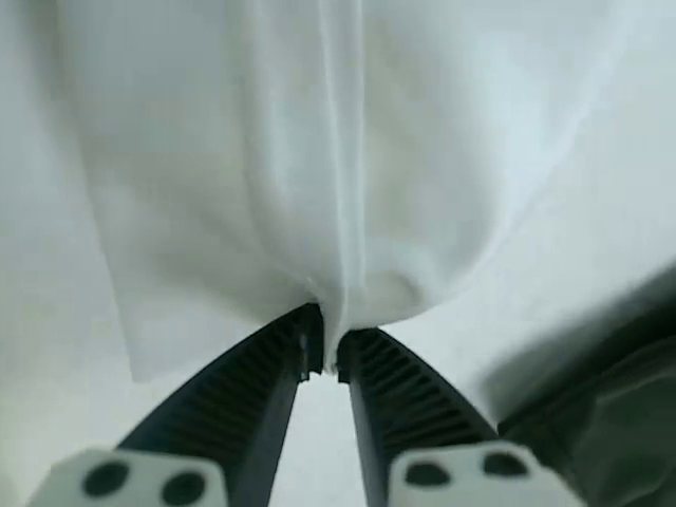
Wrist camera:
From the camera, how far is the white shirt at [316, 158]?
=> Roughly 125 mm.
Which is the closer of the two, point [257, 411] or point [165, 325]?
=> The closer one is point [257, 411].
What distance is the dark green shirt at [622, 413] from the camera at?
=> 138 mm or so.
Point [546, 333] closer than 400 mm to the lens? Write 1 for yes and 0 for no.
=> 1
